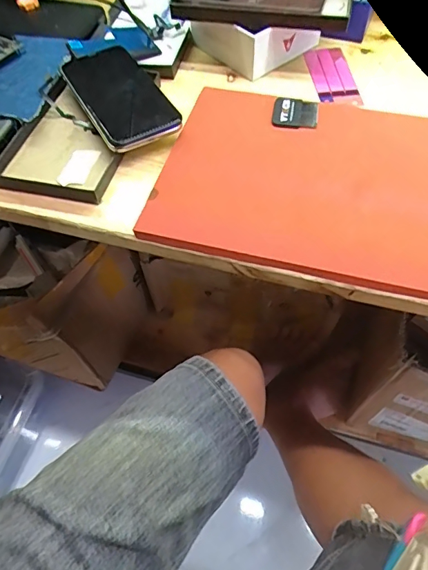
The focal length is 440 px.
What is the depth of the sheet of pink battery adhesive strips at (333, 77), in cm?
45.2
